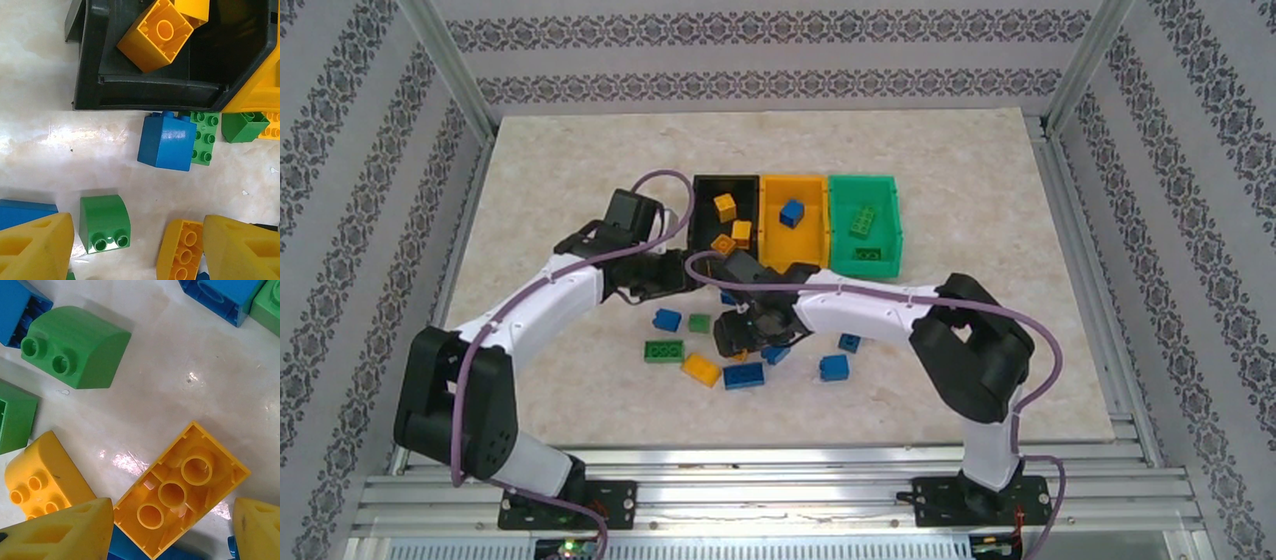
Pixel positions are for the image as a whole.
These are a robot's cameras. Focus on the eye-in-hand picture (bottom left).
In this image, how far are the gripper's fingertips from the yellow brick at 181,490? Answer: approx 16 mm
